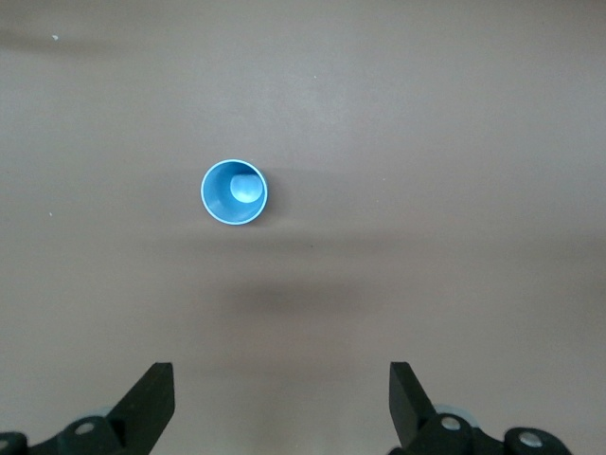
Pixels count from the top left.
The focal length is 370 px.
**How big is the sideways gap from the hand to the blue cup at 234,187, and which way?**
Left 3.7 in.

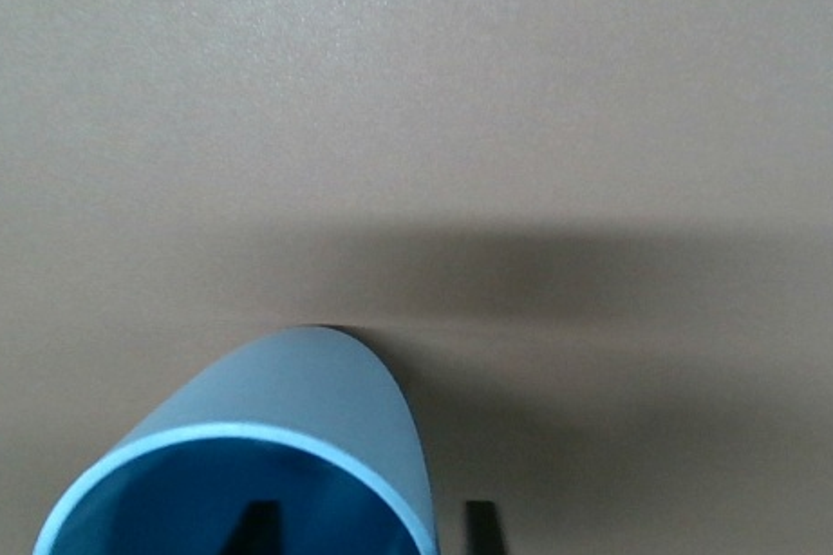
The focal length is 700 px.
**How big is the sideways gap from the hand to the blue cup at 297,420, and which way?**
Left 0.5 in.

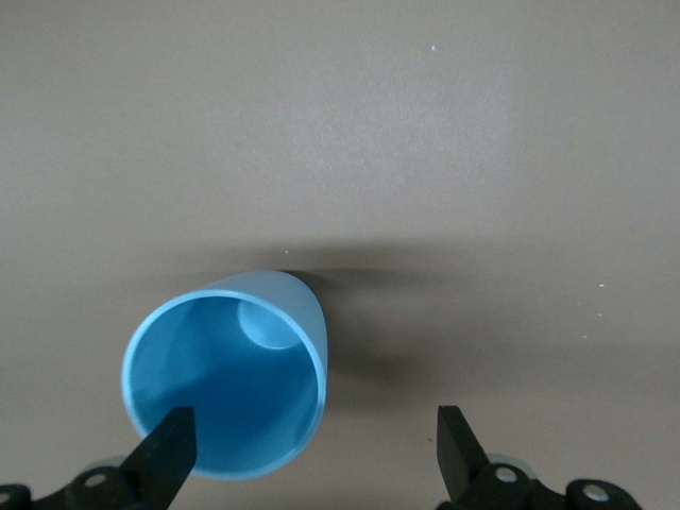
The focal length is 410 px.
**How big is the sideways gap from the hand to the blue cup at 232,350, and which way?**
Left 2.2 in.

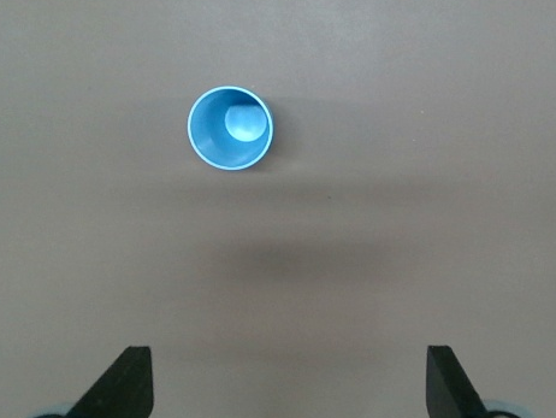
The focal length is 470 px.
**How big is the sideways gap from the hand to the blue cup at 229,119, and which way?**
Left 3.7 in.

